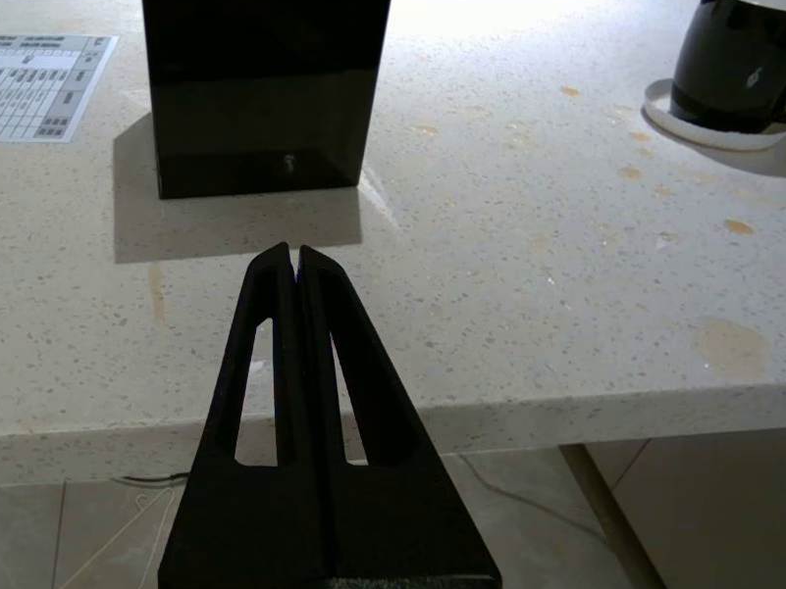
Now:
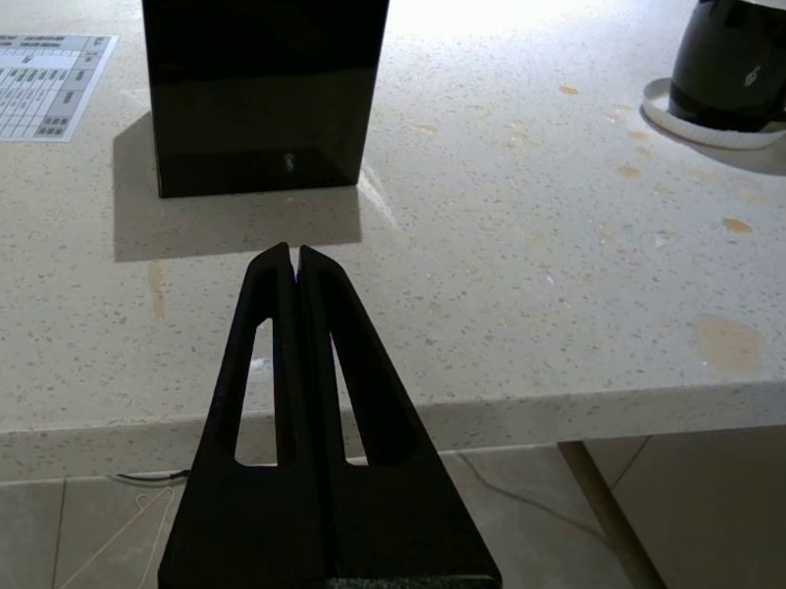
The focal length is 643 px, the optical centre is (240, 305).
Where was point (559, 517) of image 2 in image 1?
[560, 518]
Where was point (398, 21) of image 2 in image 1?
[400, 21]
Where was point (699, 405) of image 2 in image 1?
[701, 407]
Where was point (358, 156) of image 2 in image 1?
[359, 157]
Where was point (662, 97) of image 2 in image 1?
[664, 98]
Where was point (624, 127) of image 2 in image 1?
[625, 128]
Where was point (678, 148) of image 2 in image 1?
[680, 149]
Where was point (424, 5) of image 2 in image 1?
[425, 5]
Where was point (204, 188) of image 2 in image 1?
[204, 189]
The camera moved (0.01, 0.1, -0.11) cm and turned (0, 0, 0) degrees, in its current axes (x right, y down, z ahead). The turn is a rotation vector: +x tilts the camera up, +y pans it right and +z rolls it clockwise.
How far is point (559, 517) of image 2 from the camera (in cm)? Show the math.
Match in image 1: (560, 518)
Lens distortion: small
Without the rotation = (560, 518) rotated by (0, 0, 0) degrees = (560, 518)
Parallax in x = 560 - 559 = 1 px, too small to triangulate
Estimated depth ≈ 115.4 cm
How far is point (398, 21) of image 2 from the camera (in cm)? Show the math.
Match in image 1: (400, 21)
Lens distortion: small
Without the rotation = (400, 21) rotated by (0, 0, 0) degrees = (400, 21)
Parallax in x = 400 - 398 = 2 px, too small to triangulate
Estimated depth ≈ 66.3 cm
